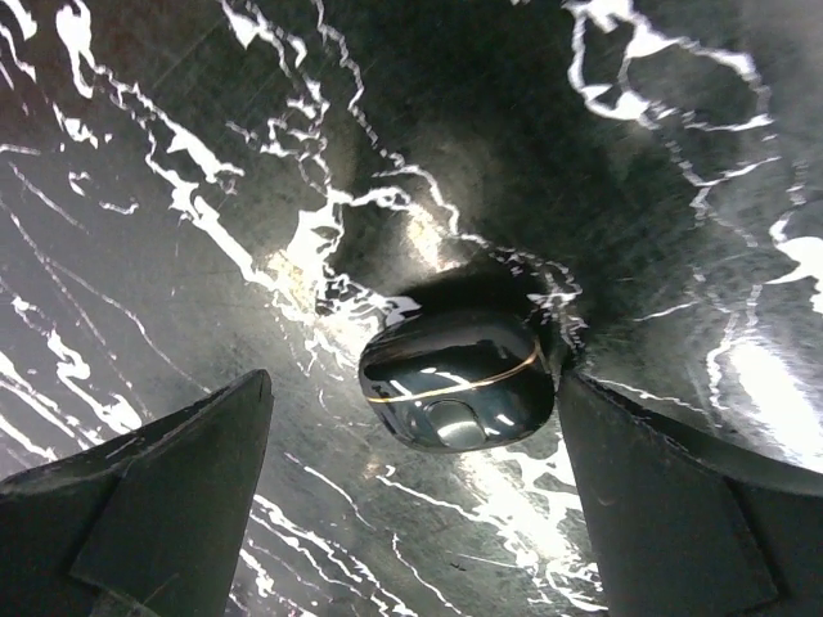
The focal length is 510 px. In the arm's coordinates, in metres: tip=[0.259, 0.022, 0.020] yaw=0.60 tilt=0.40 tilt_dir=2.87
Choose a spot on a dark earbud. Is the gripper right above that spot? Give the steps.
Dark earbud: pixel (457, 377)
Going straight down, the gripper lands at: (410, 379)
Gap right in the picture ~ 0.016 m
Gap up in the picture ~ 0.012 m
Picture right, in the arm's axes = (cos(yaw), sin(yaw)) = (cos(0.60), sin(0.60)) = (0.825, 0.565)
Picture up, in the arm's axes = (-sin(yaw), cos(yaw)) = (-0.565, 0.825)
Move = gap right * picture right + gap up * picture up = 0.016 * (0.825, 0.565) + 0.012 * (-0.565, 0.825) = (0.006, 0.019) m
New position = tip + move = (0.259, 0.022) + (0.006, 0.019) = (0.265, 0.041) m
Length of the move = sqrt(0.006**2 + 0.019**2) = 0.01992 m
Lined up (within 0.02 m)? 0.01992 < 0.02, so yes
